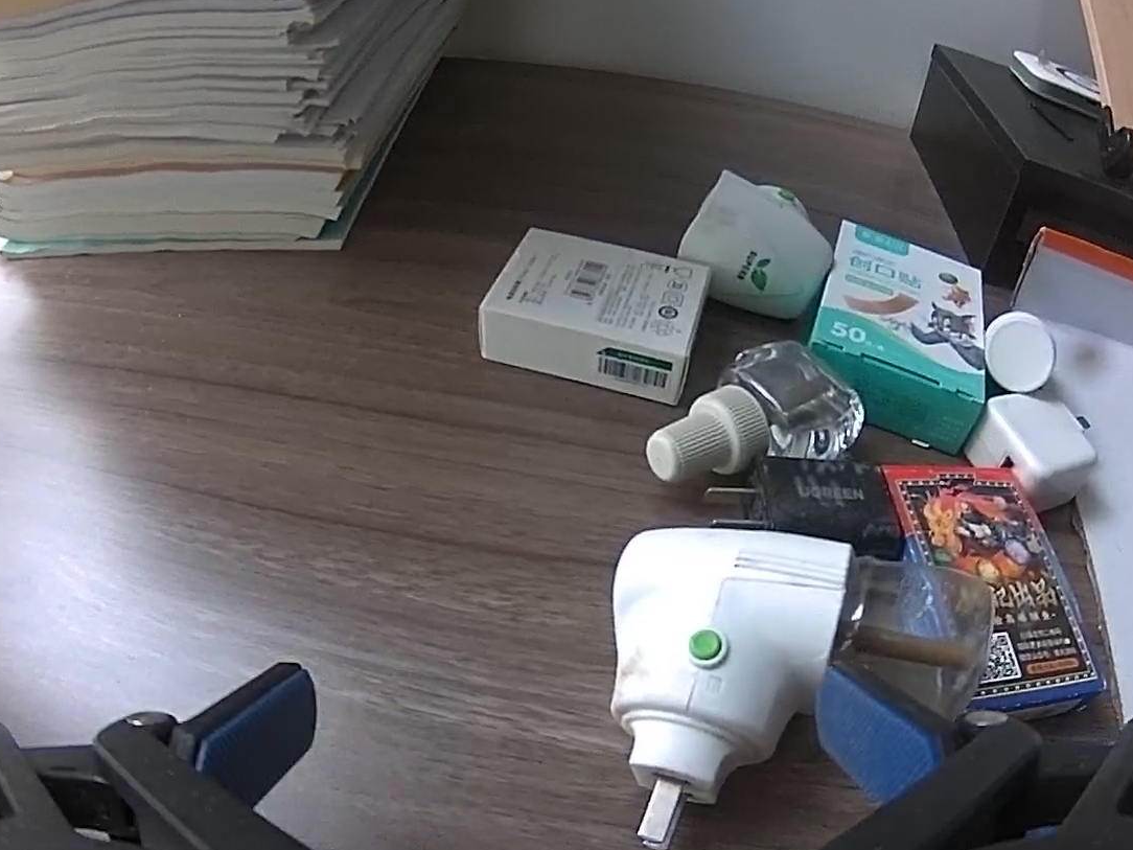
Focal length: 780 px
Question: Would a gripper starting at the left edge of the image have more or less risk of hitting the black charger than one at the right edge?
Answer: less

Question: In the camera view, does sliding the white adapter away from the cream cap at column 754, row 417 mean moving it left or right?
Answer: right

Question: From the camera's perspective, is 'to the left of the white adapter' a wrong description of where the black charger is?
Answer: no

